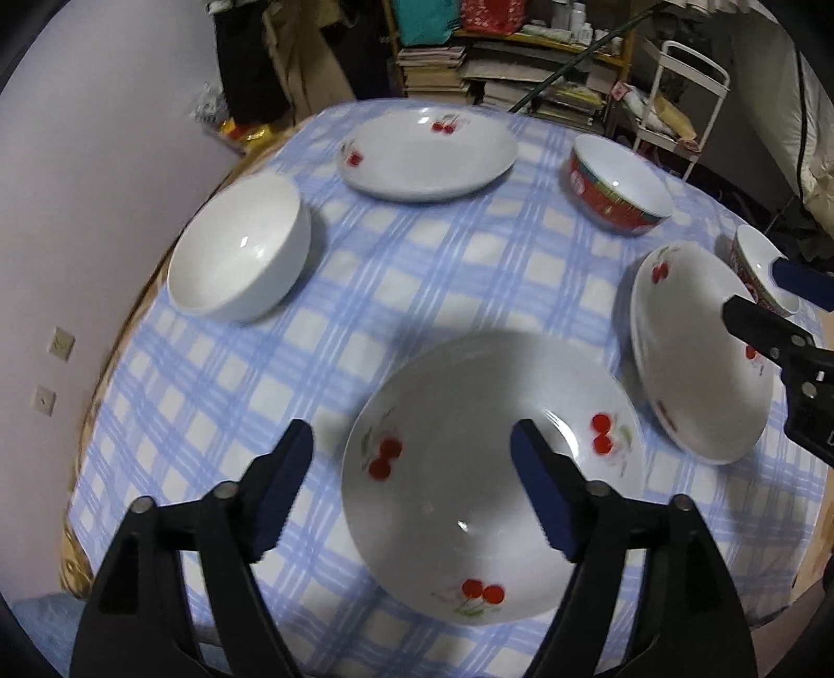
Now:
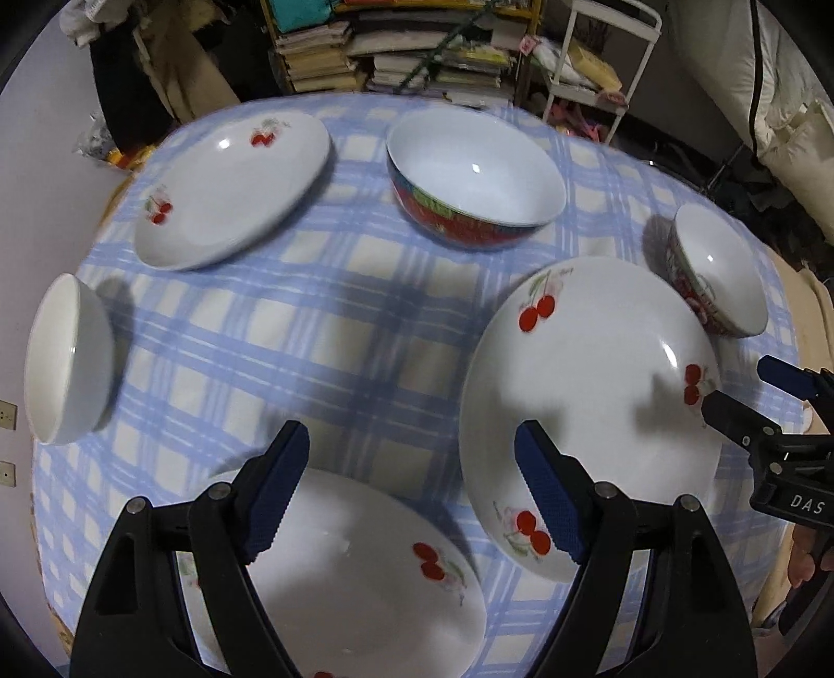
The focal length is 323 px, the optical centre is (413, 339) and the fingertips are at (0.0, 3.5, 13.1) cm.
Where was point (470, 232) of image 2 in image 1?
[625, 215]
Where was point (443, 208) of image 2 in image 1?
[615, 195]
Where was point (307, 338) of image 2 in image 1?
[519, 261]
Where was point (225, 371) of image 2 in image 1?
[443, 276]
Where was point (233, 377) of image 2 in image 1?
[450, 281]
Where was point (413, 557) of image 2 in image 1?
[589, 432]
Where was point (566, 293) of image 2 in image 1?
[675, 264]
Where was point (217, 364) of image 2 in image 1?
[434, 270]
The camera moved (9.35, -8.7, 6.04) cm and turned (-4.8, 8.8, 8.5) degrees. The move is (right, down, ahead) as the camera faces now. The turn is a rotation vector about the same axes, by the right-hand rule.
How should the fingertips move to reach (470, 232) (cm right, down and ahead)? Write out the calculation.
In image 1: (625, 215)
Lens distortion: too large to triangulate
Depth ≈ 15.8 cm
Right of the camera ≈ 3.0 cm
Down from the camera ≈ -5.5 cm
Offset = (right, down, depth) - fingertips = (3.0, -5.5, 15.8) - (0.0, 3.5, 13.1) = (3.0, -9.0, 2.7) cm
Between the fingers? no
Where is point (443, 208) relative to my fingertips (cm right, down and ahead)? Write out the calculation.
In image 1: (615, 195)
Lens distortion: too large to triangulate
Depth ≈ 14.5 cm
Right of the camera ≈ 1.4 cm
Down from the camera ≈ -6.3 cm
Offset = (right, down, depth) - fingertips = (1.4, -6.3, 14.5) - (0.0, 3.5, 13.1) = (1.4, -9.8, 1.4) cm
Between the fingers? no
